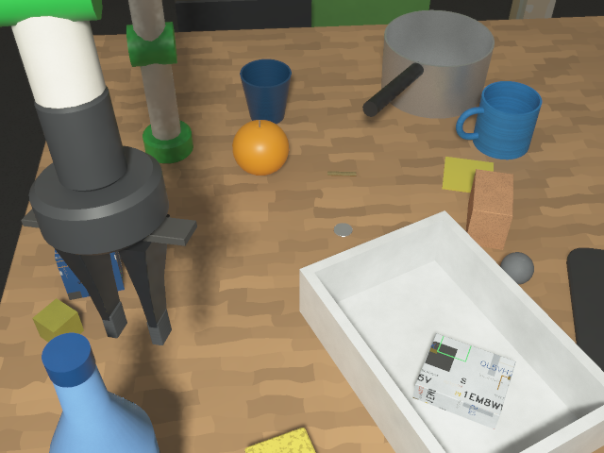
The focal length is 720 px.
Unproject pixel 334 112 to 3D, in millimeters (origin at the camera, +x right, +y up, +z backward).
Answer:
(52, 180, -1134)

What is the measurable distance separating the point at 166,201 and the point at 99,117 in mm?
77

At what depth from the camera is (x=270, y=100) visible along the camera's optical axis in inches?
42.05

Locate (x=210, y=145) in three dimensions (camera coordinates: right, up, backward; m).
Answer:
(-0.137, 0.121, -1.075)

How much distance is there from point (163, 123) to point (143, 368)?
36.9 cm

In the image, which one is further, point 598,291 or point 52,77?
point 598,291

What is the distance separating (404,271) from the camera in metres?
0.889

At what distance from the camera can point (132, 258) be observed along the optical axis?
0.467 meters

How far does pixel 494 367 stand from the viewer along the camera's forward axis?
0.762 meters

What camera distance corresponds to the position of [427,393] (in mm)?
749

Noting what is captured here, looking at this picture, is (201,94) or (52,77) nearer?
(52,77)

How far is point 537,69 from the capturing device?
122.3cm

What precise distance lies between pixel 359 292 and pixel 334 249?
8.0cm

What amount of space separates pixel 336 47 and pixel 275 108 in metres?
0.254

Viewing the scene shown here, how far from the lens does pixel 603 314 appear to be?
0.838 metres

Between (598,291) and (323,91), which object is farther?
(323,91)

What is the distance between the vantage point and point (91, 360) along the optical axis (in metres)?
0.453
